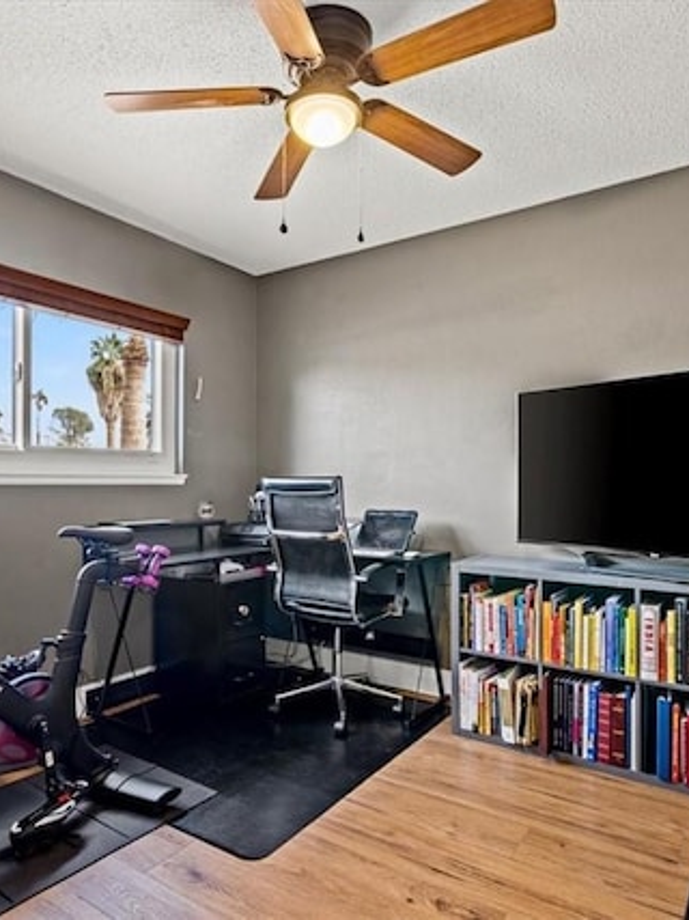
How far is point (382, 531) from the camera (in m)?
3.396
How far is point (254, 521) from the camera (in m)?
3.704
